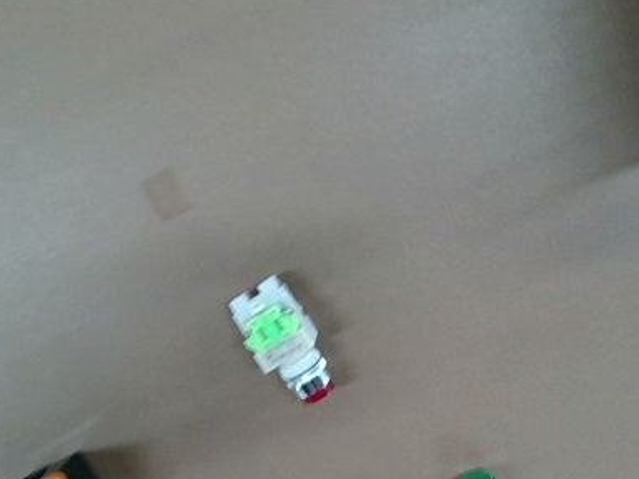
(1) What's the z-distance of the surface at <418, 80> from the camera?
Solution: It's roughly 0.396 m from the lens.
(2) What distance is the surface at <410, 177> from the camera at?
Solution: Looks like 0.405 m.
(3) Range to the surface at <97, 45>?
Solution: Close to 0.404 m.
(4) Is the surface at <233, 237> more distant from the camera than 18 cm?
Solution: yep
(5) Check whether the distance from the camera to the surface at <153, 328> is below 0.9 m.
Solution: yep
